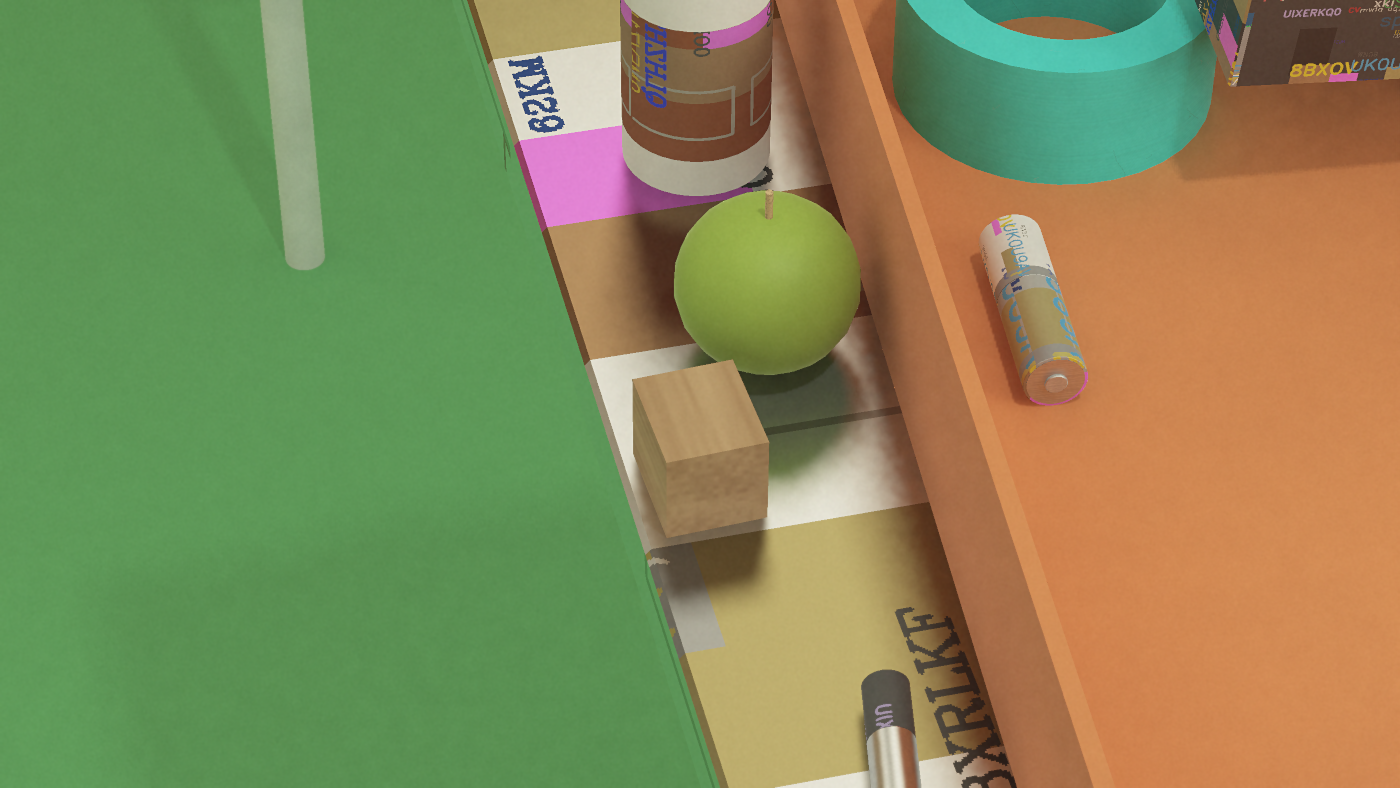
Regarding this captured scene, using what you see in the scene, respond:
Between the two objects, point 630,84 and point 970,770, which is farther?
point 630,84

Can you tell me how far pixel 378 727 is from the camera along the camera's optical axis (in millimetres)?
2257

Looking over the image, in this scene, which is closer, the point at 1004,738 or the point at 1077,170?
the point at 1004,738

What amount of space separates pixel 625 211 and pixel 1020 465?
177 millimetres

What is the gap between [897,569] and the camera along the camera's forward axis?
1.101 metres

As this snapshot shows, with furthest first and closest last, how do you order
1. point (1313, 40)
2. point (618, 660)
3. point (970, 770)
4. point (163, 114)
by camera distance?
1. point (163, 114)
2. point (618, 660)
3. point (1313, 40)
4. point (970, 770)

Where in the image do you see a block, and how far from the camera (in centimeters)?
(700,448), 109.3 centimeters

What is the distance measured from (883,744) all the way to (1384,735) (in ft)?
0.482

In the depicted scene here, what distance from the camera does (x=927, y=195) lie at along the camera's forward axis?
1225mm

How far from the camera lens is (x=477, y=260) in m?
2.579

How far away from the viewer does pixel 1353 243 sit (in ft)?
3.963

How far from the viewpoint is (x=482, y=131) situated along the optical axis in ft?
8.809

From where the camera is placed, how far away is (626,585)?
2347 mm

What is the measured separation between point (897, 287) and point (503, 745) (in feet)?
3.786

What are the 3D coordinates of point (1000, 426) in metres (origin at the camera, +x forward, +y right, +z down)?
(1.143, 0.095, 0.010)

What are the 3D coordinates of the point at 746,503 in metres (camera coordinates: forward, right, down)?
(1.110, 0.014, 0.034)

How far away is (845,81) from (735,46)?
0.038 metres

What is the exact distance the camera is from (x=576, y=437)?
244.7 centimetres
